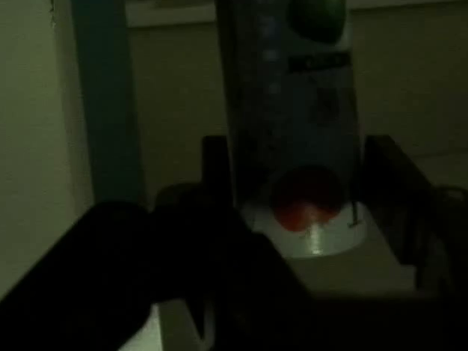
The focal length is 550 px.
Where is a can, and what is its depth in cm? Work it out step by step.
Location: (285, 34)
Endpoints: (226, 98), (353, 86)
Size in pixels = √((353 - 226)² + (98 - 86)²) = 128 px
True size ≈ 3.6 cm
Depth = focal length × true size / size in pixels = 550 × 3.6 / 128 = 15.5 cm
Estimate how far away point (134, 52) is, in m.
0.521
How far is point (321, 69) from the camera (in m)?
0.151
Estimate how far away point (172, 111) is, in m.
0.534
